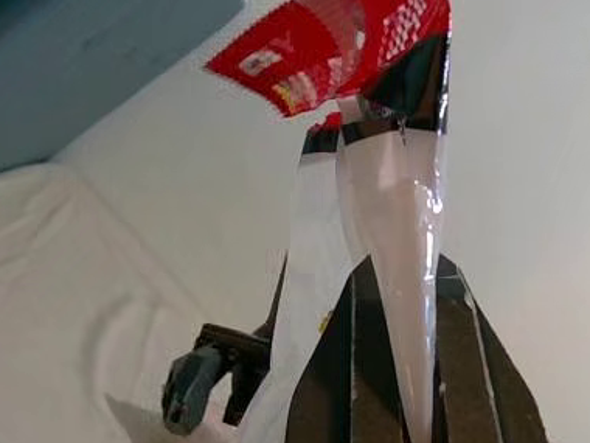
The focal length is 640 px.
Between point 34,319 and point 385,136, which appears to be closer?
point 385,136

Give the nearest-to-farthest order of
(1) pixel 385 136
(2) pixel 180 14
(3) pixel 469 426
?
(3) pixel 469 426 < (1) pixel 385 136 < (2) pixel 180 14

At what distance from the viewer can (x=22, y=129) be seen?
2.638 feet

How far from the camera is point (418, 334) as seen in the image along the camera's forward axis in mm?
74

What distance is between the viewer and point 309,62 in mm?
98

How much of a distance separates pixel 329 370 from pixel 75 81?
0.783 meters

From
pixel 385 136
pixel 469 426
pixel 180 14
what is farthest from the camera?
pixel 180 14

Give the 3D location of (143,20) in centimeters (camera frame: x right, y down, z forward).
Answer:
(-18.9, -25.2, 80.7)

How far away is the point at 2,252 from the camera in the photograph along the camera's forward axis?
91.7cm

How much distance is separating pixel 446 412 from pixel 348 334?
16mm

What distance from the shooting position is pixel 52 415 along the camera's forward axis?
0.829 m

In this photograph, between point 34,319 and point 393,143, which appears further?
point 34,319

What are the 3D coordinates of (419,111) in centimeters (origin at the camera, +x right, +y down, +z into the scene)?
(1.8, -1.6, 9.0)

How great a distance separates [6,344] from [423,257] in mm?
871

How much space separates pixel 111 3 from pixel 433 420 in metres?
0.793

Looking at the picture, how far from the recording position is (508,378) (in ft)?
0.240

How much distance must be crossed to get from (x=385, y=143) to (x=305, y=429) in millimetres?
39

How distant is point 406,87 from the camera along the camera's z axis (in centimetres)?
9.1

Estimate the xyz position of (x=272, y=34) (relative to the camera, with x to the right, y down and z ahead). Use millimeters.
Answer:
(-3, -29, 98)

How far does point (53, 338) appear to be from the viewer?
2.925 feet

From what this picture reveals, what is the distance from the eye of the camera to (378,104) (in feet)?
0.310

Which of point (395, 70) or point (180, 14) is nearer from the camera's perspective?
point (395, 70)

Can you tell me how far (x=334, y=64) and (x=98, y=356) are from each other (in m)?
0.906
